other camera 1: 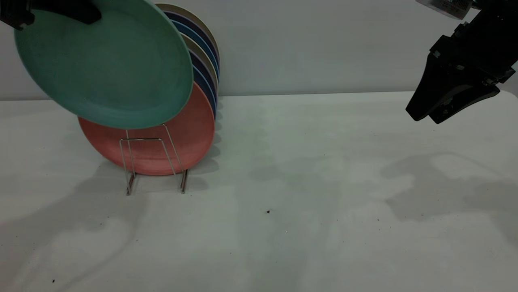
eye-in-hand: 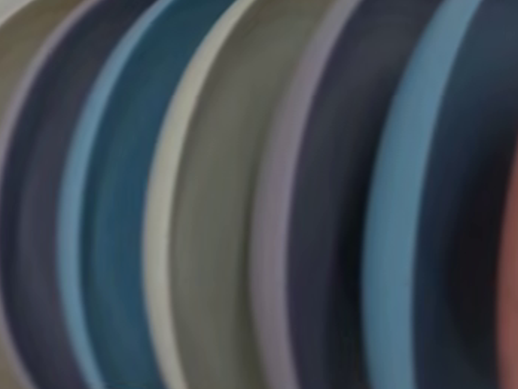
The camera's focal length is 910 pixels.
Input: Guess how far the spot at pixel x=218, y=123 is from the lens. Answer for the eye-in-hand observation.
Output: 0.284 m, roughly.
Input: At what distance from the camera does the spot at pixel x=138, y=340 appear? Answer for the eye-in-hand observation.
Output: Close to 0.299 m.
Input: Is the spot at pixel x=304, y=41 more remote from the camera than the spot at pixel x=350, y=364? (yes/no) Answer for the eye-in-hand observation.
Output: Yes.
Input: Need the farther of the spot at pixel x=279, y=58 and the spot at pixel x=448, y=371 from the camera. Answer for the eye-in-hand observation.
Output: The spot at pixel x=279, y=58 is the farther one.
